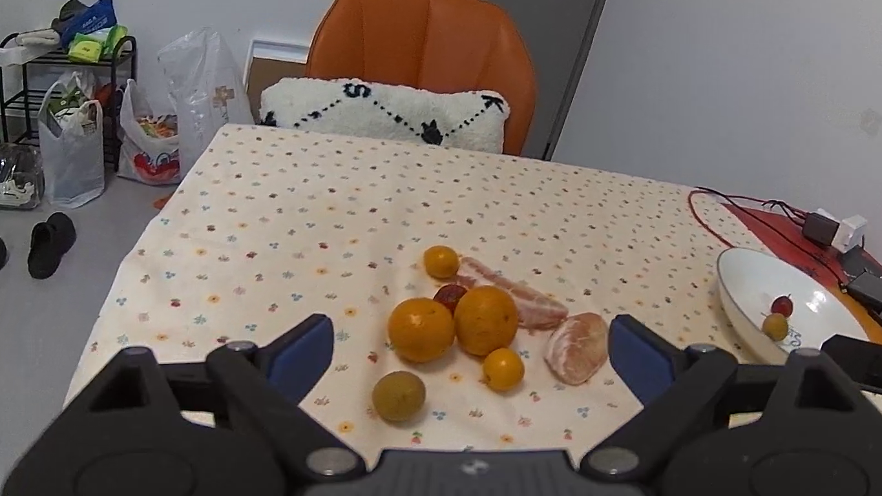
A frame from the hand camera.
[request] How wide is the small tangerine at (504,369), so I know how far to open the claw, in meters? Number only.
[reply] 0.025
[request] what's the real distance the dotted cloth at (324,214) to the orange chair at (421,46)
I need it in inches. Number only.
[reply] 26.1
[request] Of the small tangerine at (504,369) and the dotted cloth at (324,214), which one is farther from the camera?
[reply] dotted cloth
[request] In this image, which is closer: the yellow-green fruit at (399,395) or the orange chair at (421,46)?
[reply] yellow-green fruit
